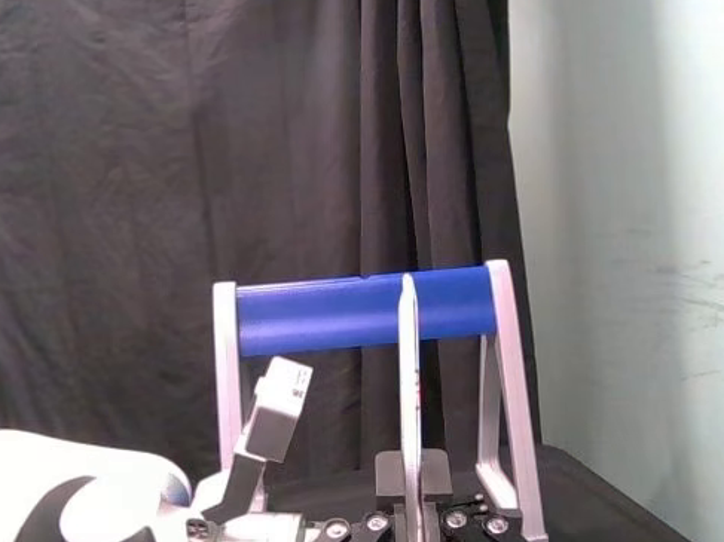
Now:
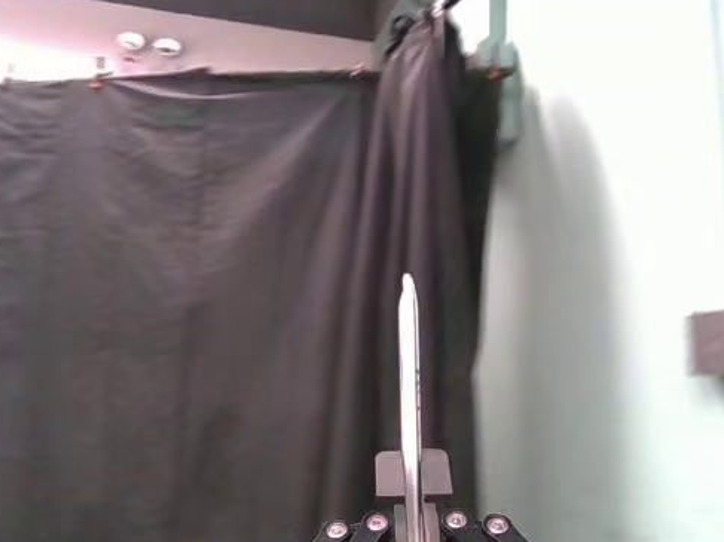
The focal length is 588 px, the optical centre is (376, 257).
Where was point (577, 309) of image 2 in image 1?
[616, 42]
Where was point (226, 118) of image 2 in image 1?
out of view
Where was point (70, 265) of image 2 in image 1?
[60, 84]
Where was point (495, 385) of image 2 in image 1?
[528, 157]
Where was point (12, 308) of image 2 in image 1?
[13, 139]
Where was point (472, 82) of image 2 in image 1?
out of view
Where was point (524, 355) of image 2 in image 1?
[557, 115]
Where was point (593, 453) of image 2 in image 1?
[640, 194]
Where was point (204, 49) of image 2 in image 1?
out of view
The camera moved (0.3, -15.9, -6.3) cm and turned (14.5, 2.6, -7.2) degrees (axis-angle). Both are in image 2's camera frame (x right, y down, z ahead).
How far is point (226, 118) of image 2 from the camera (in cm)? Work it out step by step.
In image 1: out of view, so can't triangulate
Depth by eye ≈ 142.3 cm
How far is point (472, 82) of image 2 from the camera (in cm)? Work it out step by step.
In image 1: out of view, so can't triangulate
Depth by eye ≈ 136.1 cm
